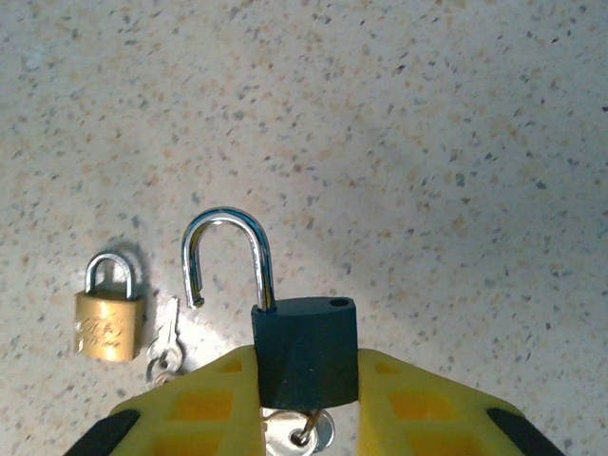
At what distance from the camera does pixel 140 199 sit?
0.145 meters

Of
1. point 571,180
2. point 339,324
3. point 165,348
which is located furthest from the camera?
point 165,348

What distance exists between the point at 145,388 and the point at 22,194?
0.308 feet

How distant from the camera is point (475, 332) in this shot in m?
0.141

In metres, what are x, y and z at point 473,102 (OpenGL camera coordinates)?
(0.059, 0.045, -0.129)

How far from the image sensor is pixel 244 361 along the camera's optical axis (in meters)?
0.083

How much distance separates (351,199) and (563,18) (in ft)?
0.304

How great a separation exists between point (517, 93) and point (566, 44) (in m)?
0.022

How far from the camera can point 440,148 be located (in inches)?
5.22

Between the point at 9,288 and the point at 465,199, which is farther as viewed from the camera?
the point at 9,288

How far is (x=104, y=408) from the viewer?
0.159 metres

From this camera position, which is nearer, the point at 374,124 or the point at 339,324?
the point at 339,324

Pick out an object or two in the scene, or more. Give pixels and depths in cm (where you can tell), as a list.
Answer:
- silvery key (299, 434)
- dark padlock (304, 337): 8.4 cm

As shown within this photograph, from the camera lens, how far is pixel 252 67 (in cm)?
13.4

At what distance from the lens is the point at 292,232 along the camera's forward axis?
0.141 m

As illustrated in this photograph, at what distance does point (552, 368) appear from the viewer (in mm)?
140

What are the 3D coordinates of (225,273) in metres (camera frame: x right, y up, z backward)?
(-0.031, -0.016, -0.146)

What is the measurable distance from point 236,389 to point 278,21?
0.121 metres
